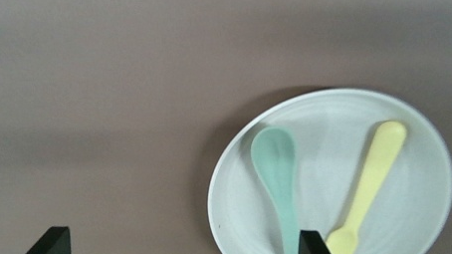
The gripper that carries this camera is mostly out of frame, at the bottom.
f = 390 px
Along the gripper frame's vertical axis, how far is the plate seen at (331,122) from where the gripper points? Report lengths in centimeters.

up by 3.6

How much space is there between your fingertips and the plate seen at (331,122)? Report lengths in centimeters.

19.3

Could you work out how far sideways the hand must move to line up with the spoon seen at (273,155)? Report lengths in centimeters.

right by 6.2

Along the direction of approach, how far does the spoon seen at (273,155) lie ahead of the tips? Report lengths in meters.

0.149

